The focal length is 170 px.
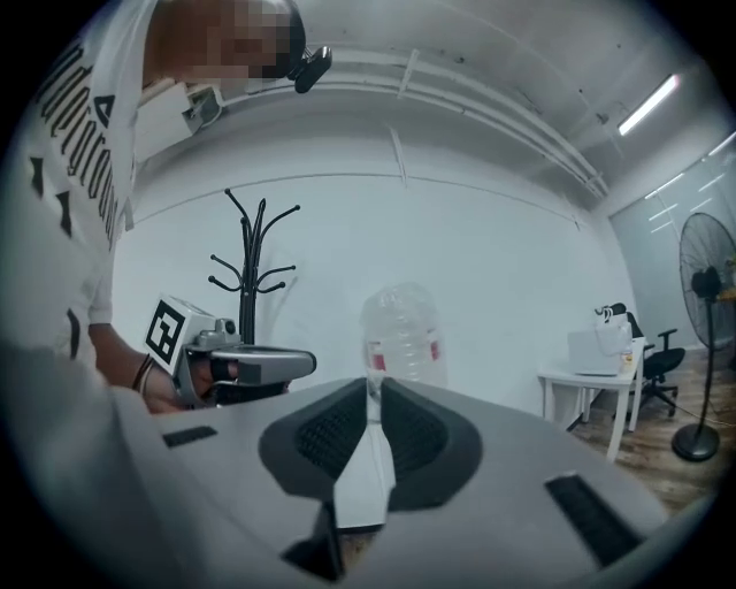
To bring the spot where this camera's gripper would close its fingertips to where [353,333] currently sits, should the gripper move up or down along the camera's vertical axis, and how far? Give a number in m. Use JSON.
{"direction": "down", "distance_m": 0.136}

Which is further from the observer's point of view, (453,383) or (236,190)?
(236,190)

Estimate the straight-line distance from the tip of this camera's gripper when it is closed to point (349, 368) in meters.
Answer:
0.684

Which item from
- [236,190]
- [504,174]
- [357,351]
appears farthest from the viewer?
[504,174]

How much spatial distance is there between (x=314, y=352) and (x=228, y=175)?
136.3cm

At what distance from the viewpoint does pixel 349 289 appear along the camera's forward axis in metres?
0.807

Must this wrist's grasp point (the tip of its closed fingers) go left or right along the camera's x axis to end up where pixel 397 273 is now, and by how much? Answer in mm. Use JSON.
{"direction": "right", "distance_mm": 137}

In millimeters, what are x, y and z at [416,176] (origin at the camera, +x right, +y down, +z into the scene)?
(315, -791, 1051)

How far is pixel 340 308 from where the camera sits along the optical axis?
78.0 centimetres

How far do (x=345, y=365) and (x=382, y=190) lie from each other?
1.000m

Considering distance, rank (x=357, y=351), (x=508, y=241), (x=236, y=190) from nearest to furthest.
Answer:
(x=357, y=351) < (x=236, y=190) < (x=508, y=241)

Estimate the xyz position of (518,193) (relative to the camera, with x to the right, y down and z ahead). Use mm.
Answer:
(1394, -924, 1222)

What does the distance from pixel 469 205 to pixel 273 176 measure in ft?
4.446

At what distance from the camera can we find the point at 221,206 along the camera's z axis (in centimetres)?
83.7

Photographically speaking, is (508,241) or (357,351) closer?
(357,351)

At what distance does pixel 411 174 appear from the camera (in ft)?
3.444

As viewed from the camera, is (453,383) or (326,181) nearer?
(453,383)

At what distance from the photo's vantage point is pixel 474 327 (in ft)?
2.774

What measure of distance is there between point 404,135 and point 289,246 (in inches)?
53.76

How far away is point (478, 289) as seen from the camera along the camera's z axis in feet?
2.968

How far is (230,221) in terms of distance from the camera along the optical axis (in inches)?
32.28

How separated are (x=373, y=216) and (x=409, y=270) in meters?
0.367

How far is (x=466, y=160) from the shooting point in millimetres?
1214

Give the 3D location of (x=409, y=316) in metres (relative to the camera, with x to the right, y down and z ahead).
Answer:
(0.120, 0.081, 0.526)

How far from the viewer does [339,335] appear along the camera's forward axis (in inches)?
29.57

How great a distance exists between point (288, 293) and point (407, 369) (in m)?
0.610

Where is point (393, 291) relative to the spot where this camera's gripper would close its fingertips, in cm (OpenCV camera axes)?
(8.1, -5.1, 45.4)
